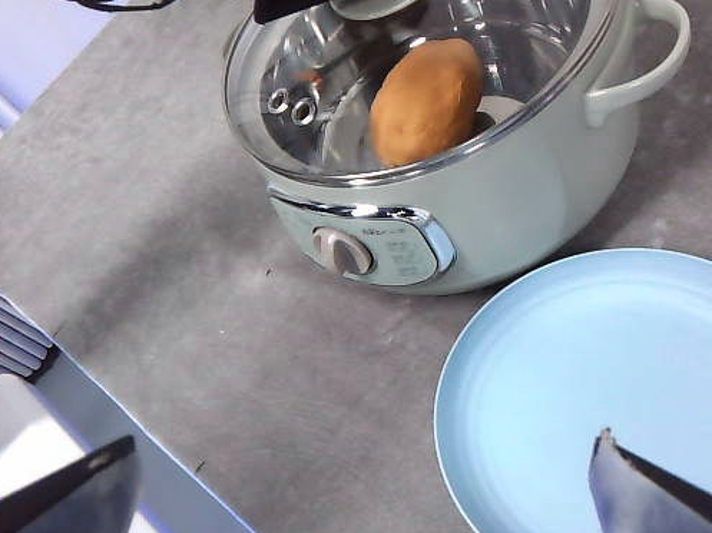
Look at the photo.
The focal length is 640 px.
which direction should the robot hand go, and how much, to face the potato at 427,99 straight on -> Right: 0.037 m, up: 0.060 m
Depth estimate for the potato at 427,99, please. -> 0.397 m
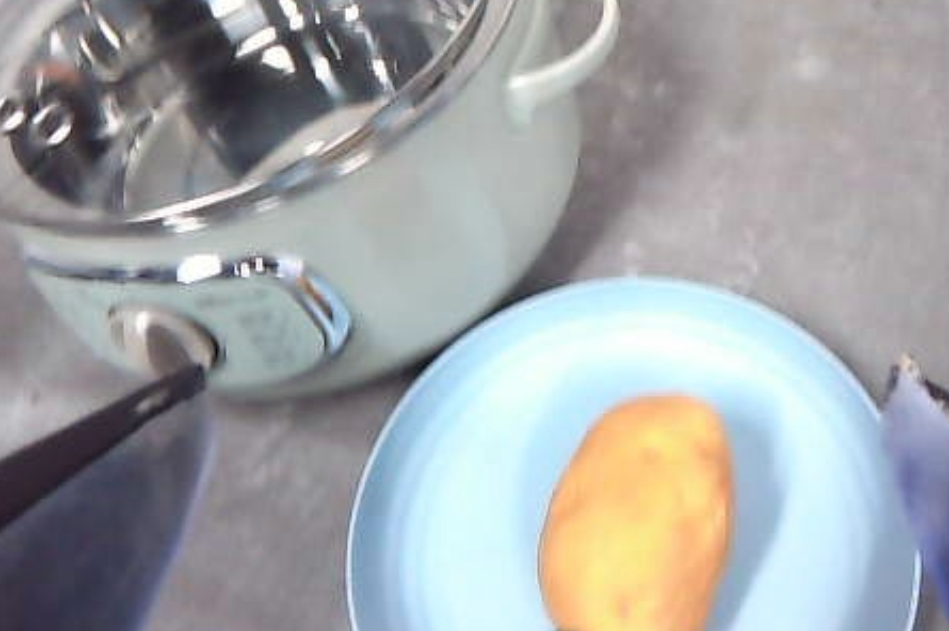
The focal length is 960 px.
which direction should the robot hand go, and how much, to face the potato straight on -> Right: 0.028 m, down: 0.132 m
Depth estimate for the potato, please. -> 0.304 m
